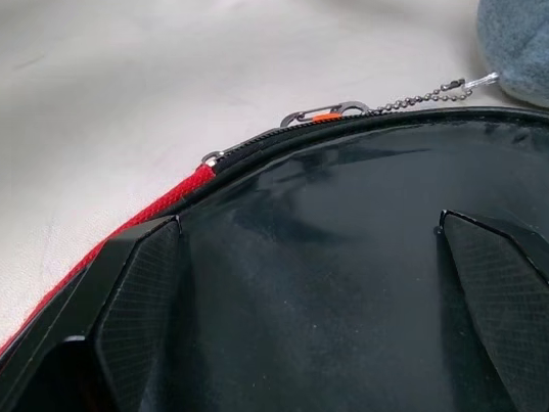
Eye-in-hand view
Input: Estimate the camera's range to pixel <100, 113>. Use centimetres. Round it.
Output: About 15 cm
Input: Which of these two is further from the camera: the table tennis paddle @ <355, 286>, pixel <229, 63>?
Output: Pixel <229, 63>
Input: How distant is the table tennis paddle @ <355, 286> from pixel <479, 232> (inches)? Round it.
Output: About 1 in
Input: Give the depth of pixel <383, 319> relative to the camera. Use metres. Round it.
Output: About 0.09 m
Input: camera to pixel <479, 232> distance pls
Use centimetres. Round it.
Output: About 8 cm
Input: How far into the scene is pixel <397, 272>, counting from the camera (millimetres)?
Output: About 97 mm
